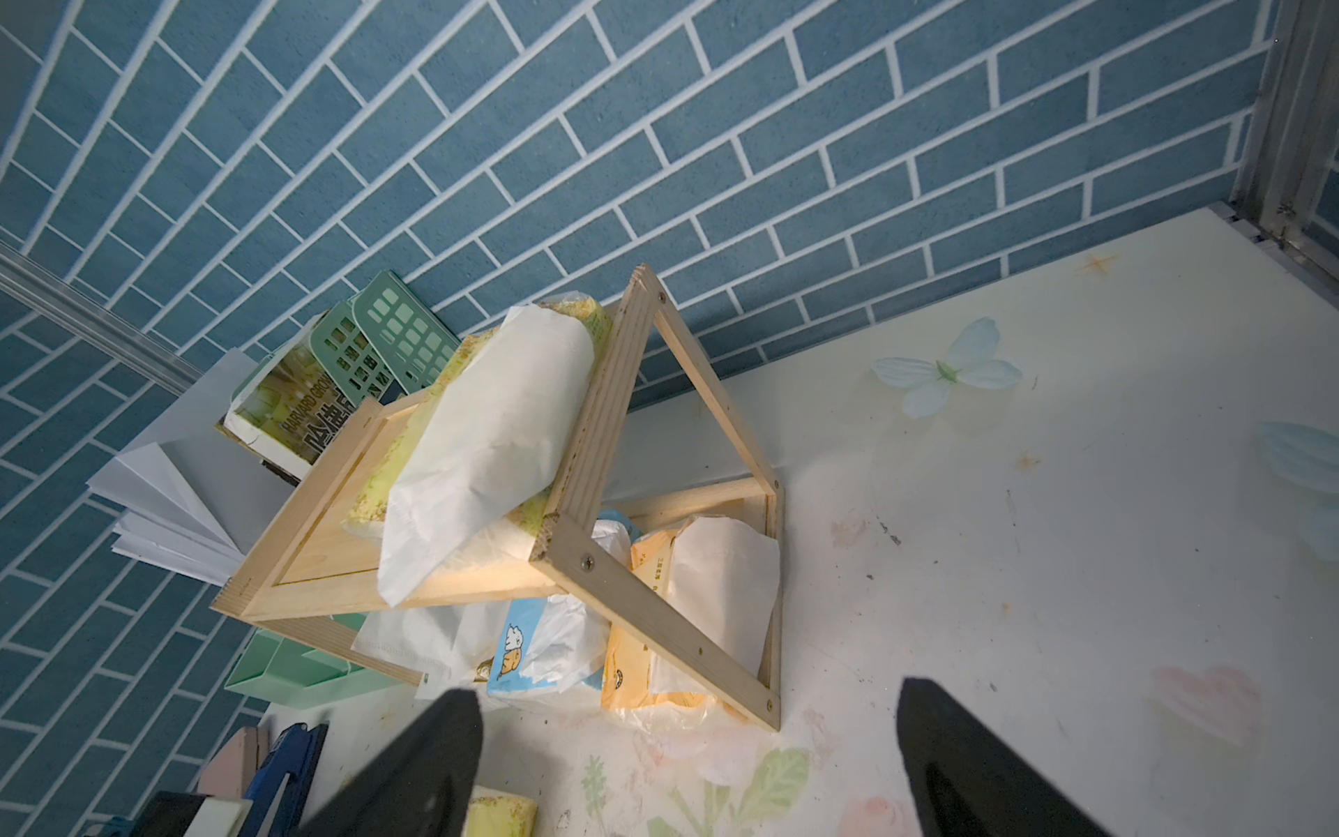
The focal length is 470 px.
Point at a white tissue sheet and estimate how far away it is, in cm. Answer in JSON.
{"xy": [485, 457], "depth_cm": 17.2}
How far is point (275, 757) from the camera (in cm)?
51.5
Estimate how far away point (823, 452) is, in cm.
43.0
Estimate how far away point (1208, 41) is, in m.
0.333
